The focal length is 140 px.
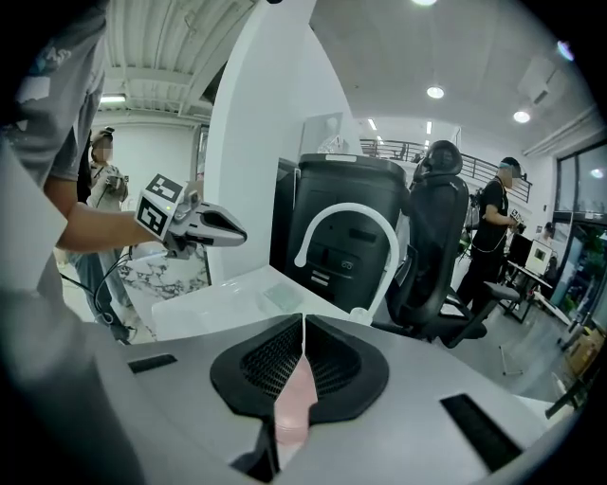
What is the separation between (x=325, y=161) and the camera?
543mm

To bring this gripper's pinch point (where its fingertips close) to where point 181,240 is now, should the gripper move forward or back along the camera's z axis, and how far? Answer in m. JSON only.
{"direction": "forward", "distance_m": 0.085}

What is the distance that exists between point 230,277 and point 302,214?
1.421 ft

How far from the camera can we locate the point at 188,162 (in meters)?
1.889

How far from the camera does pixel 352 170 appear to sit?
0.545 m

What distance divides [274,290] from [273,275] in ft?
0.291

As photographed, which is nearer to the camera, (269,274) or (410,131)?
(269,274)

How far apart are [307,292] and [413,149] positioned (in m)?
5.831

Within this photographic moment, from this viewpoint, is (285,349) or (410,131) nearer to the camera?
(285,349)

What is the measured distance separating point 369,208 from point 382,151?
5702 mm

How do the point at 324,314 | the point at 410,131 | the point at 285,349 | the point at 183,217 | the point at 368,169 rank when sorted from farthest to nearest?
1. the point at 410,131
2. the point at 368,169
3. the point at 324,314
4. the point at 183,217
5. the point at 285,349

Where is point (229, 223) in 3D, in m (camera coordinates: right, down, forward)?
(-0.142, -0.035, 0.247)

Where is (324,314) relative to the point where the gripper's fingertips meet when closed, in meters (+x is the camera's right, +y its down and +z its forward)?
(0.065, 0.172, 0.312)

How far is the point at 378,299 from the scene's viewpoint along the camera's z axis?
0.262 meters

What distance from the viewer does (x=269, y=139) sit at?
45.9cm

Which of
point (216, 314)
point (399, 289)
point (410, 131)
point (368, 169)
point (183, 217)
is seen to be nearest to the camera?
point (183, 217)

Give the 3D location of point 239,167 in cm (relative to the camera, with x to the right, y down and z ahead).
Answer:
(-21.9, -24.6, 41.5)

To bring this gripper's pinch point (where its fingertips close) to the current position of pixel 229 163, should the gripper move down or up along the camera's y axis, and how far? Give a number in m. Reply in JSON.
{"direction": "up", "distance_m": 0.299}

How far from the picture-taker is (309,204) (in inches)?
26.65

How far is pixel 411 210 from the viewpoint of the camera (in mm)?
574

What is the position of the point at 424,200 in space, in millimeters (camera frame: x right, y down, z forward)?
(494, -175, 490)

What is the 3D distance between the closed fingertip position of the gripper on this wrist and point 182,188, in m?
0.251

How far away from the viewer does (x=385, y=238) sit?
0.568 meters

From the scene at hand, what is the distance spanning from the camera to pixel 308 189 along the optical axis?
2.183ft

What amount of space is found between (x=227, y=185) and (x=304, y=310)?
46.9 centimetres

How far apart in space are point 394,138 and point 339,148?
5.402 metres

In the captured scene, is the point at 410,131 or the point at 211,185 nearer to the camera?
the point at 211,185
